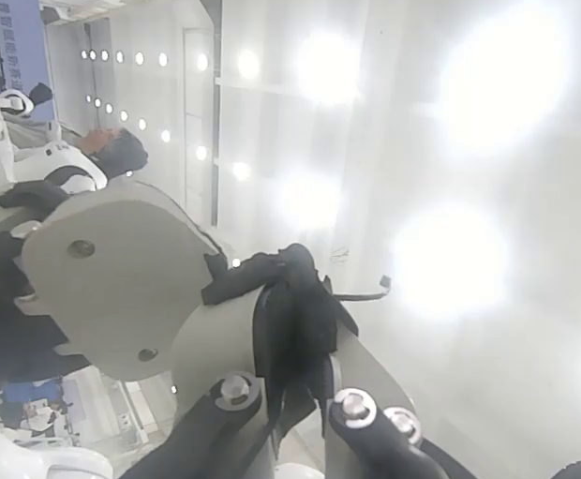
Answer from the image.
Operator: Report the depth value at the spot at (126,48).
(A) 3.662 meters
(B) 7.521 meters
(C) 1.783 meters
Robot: B
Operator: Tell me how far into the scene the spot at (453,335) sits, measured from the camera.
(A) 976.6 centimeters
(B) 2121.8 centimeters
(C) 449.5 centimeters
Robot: C
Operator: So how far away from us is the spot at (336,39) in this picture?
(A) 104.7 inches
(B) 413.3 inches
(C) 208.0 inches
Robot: C
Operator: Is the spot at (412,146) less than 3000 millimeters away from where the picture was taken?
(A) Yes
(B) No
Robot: B
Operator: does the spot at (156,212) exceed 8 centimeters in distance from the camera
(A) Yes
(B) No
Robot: A
